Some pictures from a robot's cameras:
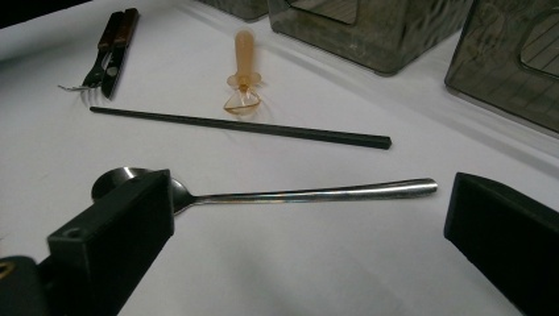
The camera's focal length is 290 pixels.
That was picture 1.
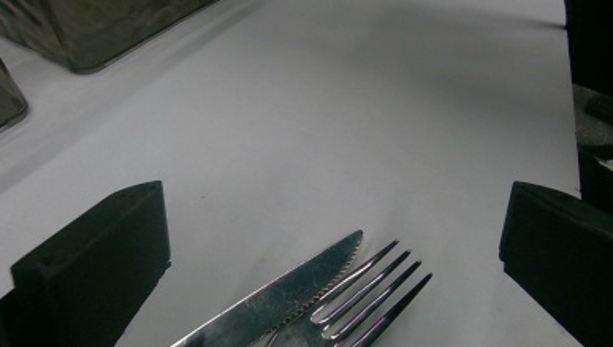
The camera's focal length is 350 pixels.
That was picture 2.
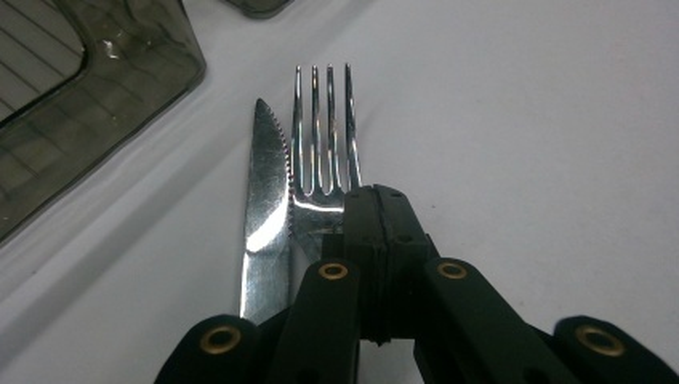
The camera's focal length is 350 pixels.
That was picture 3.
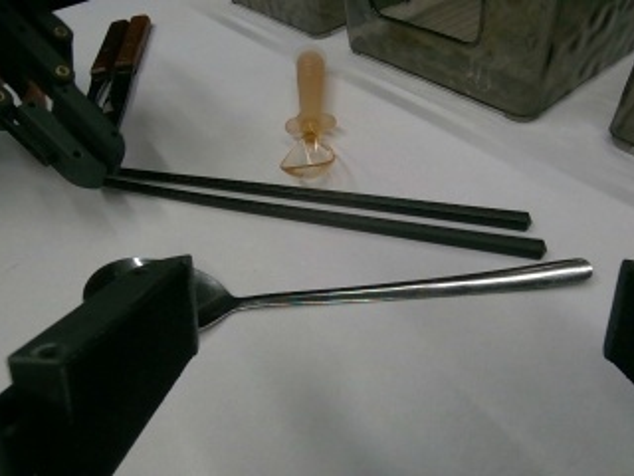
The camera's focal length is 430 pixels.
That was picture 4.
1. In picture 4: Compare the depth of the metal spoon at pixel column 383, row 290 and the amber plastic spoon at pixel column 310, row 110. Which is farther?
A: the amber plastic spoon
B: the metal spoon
A
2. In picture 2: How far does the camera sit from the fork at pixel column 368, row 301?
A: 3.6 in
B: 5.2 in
B
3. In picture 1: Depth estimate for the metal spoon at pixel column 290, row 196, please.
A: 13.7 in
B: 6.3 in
B
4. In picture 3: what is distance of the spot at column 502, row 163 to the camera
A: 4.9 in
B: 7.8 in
A
